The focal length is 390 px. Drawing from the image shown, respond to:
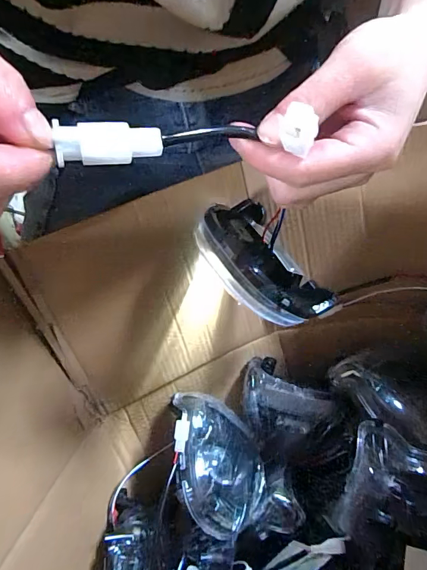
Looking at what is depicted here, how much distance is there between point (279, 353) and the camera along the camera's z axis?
49.2 cm

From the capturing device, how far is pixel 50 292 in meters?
0.35

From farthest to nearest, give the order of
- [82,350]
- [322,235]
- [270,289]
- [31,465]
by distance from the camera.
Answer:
[322,235], [82,350], [31,465], [270,289]

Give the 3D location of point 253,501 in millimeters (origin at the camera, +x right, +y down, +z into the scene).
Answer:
(43, 234, 417)

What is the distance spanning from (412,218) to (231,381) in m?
0.28

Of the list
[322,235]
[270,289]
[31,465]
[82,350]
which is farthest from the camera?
[322,235]

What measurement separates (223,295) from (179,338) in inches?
2.73

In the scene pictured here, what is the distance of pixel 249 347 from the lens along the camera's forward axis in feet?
1.59

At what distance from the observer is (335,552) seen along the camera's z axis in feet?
1.14

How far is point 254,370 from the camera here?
46.0 centimetres

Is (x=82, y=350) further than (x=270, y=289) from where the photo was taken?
Yes

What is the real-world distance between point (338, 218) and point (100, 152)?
1.038 feet

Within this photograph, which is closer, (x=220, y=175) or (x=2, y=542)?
(x=2, y=542)

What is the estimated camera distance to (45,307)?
348 mm

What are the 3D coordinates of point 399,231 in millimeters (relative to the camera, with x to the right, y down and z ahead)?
(197, -57, 410)

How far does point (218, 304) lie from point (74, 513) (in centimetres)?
25.2

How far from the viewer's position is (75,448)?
0.39 metres

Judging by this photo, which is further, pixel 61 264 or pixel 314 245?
pixel 314 245

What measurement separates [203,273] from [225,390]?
162 mm

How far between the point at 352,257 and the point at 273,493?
284 millimetres

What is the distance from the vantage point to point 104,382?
1.336 ft

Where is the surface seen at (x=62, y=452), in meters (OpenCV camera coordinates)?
(-0.144, 0.159, 0.368)

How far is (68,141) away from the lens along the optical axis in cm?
13.6
